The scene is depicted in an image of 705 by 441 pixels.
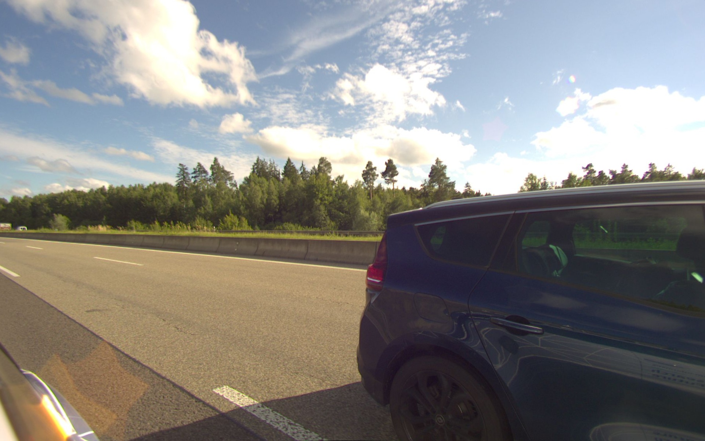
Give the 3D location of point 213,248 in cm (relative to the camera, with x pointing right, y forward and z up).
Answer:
(-722, 1985, -157)

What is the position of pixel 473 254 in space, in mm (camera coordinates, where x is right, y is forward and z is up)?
(711, 2056, -191)

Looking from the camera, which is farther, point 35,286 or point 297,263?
point 297,263

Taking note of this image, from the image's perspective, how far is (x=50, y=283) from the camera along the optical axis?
978 cm

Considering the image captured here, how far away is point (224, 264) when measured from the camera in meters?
13.9

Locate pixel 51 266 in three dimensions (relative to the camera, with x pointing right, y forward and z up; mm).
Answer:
(-11426, 14171, -1792)

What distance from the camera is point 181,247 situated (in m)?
22.4

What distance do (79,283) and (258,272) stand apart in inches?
182

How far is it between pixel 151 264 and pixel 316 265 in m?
6.79

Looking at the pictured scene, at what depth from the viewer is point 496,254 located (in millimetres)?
2932

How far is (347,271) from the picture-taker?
1116 centimetres

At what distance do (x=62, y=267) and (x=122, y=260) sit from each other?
2.71m

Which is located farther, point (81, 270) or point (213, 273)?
point (81, 270)

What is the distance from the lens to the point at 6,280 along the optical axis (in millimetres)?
10430

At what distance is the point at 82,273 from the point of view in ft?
39.0

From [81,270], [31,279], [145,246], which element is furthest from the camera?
[145,246]

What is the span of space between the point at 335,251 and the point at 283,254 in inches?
120

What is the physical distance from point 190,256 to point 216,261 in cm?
381

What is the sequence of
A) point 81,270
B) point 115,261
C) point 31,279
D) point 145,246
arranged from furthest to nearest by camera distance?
1. point 145,246
2. point 115,261
3. point 81,270
4. point 31,279

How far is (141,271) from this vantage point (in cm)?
1225

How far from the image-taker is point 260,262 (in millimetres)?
14562

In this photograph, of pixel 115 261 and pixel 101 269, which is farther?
pixel 115 261

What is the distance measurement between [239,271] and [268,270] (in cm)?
92
